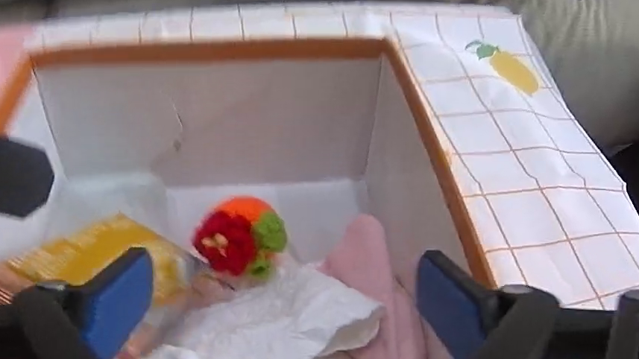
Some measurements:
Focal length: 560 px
Is the red flower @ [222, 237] slimmer than 2 cm?
No
which way would the red flower have to go, left or right, to be in the middle of the frame horizontally?
Right
